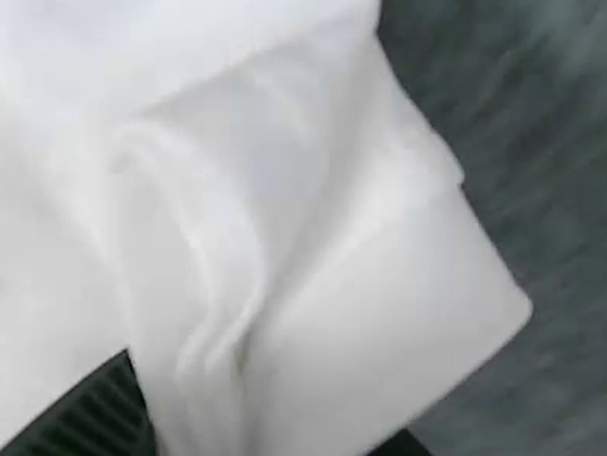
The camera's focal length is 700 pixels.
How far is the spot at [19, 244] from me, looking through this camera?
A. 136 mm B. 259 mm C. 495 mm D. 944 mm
A
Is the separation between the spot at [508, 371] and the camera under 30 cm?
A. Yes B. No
A
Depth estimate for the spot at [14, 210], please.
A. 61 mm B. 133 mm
B
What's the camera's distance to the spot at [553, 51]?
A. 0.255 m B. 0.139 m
B
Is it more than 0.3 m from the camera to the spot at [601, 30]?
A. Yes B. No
B
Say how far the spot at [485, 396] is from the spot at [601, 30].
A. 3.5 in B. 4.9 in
A
